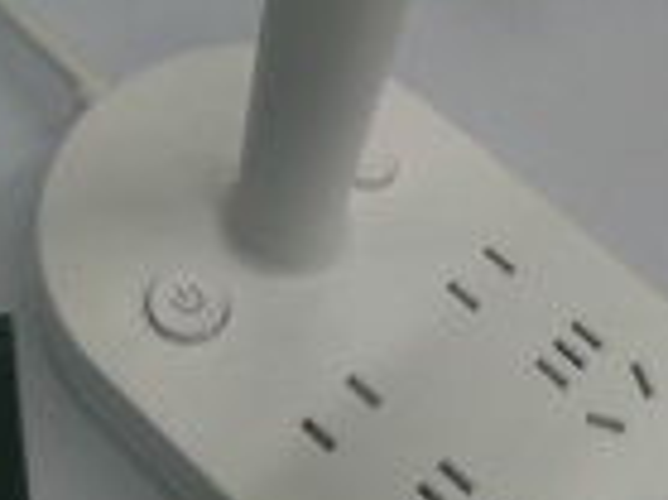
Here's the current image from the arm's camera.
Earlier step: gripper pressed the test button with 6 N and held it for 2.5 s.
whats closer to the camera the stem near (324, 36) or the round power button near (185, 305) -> stem
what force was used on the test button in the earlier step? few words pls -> 6 N
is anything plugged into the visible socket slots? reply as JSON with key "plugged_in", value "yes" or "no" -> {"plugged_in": "no"}
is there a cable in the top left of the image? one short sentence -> Yes, a pale cable is visible at the top left.
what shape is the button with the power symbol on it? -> The button is round.
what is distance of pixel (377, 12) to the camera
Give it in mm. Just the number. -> 153
